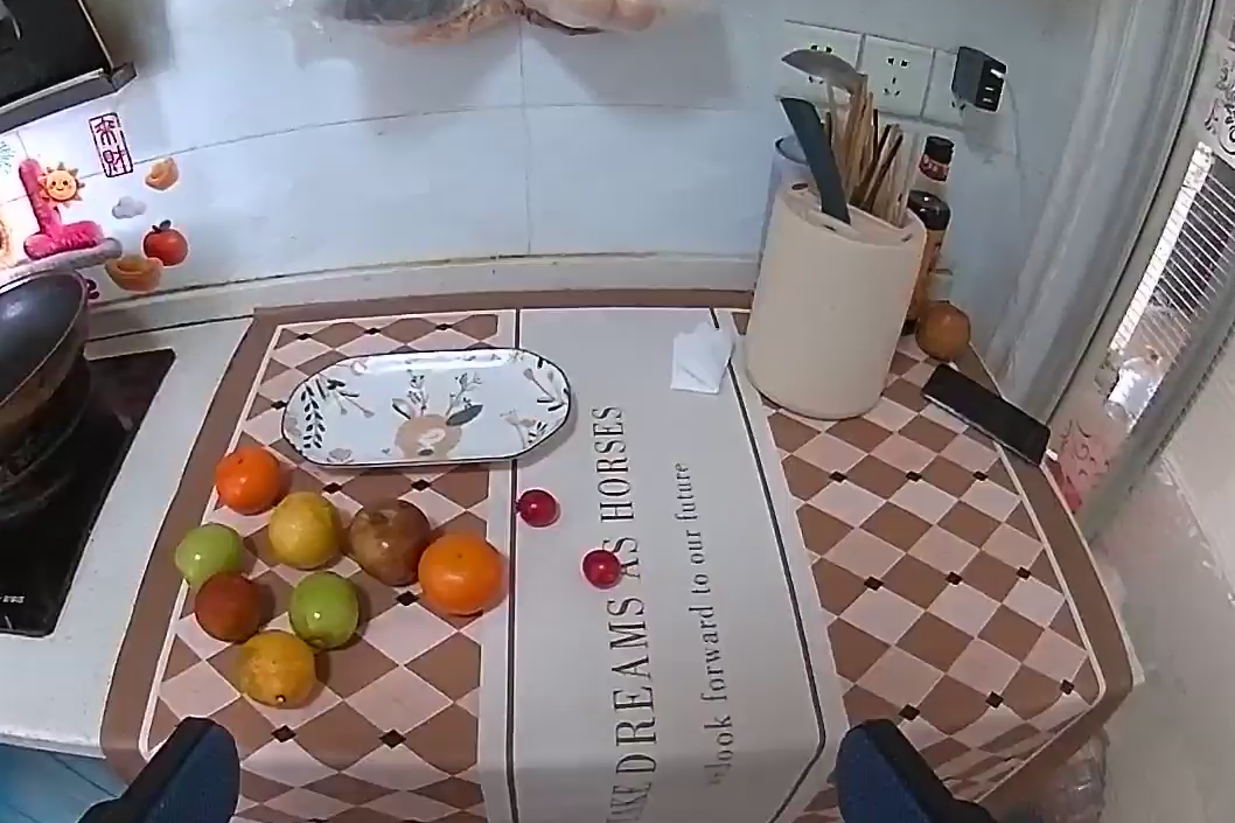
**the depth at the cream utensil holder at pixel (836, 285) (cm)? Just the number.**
56.8

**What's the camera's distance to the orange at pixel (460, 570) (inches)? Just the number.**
20.7

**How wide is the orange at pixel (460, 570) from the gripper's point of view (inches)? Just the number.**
2.5

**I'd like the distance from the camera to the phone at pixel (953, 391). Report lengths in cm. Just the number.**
69.4

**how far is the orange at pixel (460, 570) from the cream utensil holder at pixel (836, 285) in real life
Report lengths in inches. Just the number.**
15.8

